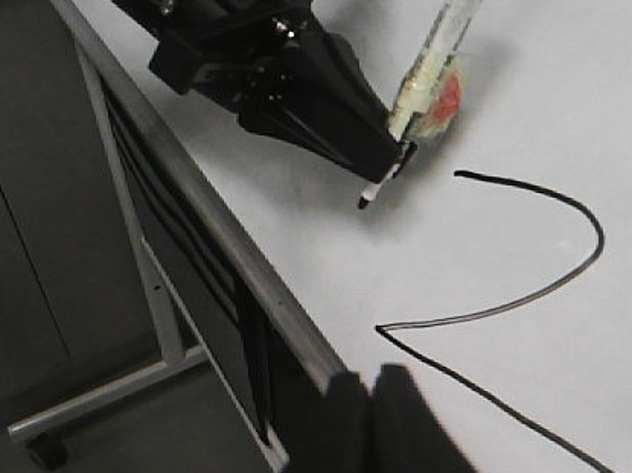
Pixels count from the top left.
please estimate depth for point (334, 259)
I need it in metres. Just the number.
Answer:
0.43
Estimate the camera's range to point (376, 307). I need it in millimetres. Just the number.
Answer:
400
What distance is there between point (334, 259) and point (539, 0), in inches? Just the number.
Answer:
7
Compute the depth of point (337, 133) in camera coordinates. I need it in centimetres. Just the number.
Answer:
36
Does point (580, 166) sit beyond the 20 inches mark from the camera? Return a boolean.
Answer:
false
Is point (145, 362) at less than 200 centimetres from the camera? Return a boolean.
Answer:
true
